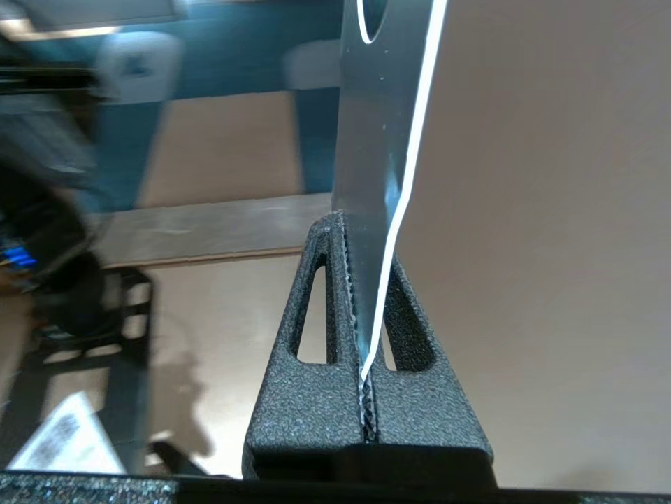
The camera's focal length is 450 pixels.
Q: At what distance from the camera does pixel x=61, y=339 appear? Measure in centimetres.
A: Close to 48.0 centimetres.
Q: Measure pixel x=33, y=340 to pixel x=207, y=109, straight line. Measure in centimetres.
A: Close to 149.5 centimetres.
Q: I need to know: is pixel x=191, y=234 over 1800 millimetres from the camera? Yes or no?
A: no
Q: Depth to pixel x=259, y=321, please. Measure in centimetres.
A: Pixel x=259, y=321 sits about 115.4 centimetres away.
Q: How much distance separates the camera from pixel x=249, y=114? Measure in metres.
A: Looks like 1.775 metres.
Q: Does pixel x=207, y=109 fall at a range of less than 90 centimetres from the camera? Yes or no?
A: no
